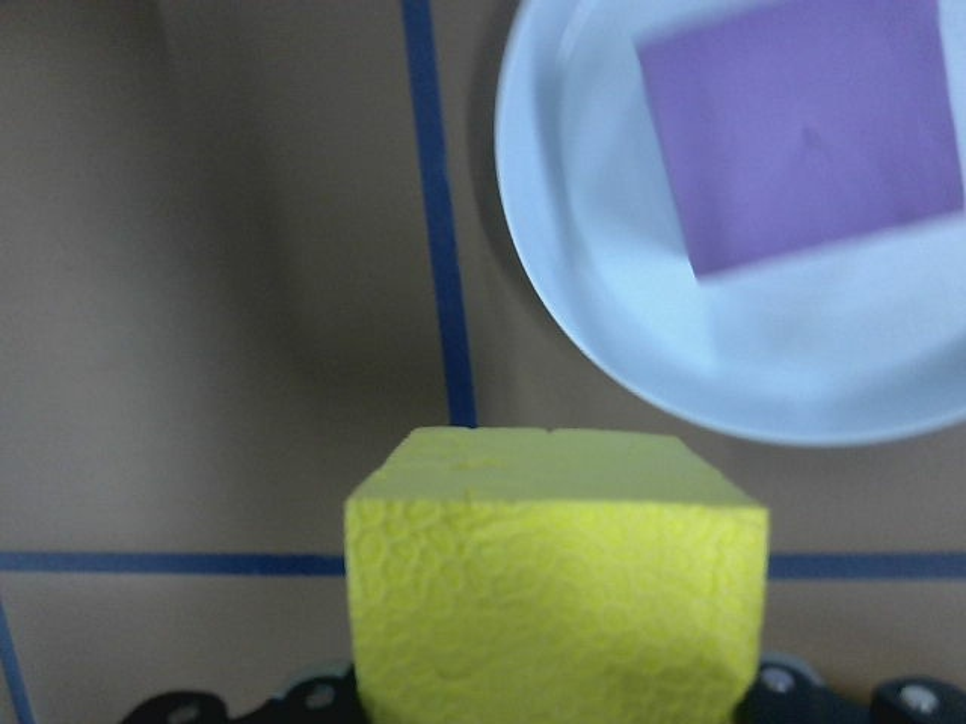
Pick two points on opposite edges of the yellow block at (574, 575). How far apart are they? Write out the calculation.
Real span ≈ 6.2 cm
Edges: (347, 575), (766, 575)
Span in the image = 766 − 347 = 419 px
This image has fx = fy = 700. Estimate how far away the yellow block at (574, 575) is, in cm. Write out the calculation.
Depth = focal length × real span / span in the image = 700 × 6.2 / 419 = 10.4 cm
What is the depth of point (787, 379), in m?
0.22
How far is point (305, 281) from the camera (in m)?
0.26
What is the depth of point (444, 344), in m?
0.25
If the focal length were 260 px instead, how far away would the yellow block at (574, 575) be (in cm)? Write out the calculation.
Depth = focal length × real span / span in the image = 260 × 6.2 / 419 = 3.8 cm
